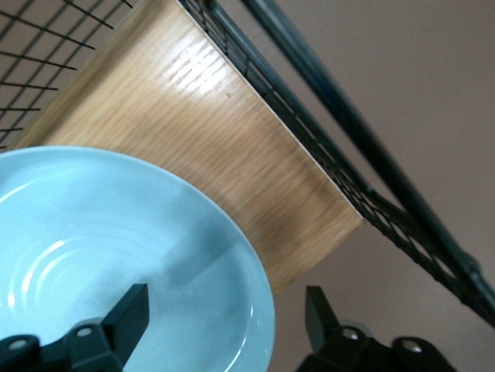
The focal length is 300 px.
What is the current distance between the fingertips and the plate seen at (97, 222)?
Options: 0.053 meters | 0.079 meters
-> 0.079 meters
